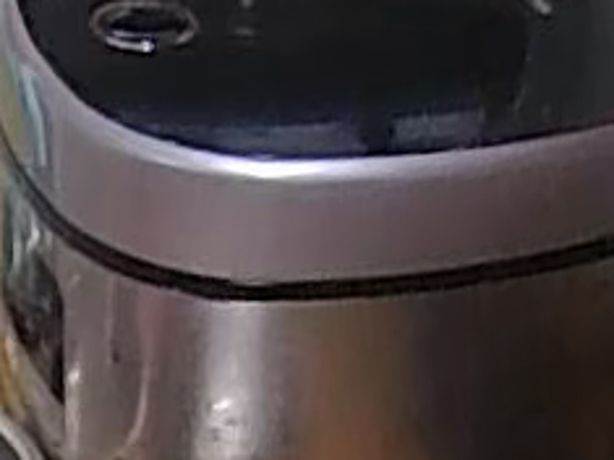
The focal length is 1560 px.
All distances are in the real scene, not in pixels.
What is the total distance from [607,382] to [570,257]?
0.292 feet

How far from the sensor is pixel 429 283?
58.5cm

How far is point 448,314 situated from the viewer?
60.3 centimetres

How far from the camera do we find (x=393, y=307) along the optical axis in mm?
588

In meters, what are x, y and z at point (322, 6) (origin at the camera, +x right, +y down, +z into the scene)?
(0.009, -0.125, 0.874)

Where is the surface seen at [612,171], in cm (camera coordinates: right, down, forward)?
(12.1, -2.3, 61.8)

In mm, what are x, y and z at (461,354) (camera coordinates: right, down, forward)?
(62, 50, 623)

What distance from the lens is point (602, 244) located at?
0.625 meters

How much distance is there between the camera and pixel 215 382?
1.980 ft

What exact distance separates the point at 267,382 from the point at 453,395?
0.086 metres

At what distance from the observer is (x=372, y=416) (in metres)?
0.629

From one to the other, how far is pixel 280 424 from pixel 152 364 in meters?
0.056

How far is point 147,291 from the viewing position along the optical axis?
58.0 cm

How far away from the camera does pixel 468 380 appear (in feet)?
2.088

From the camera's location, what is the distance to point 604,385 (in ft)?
2.218

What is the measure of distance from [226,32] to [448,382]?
0.302 metres
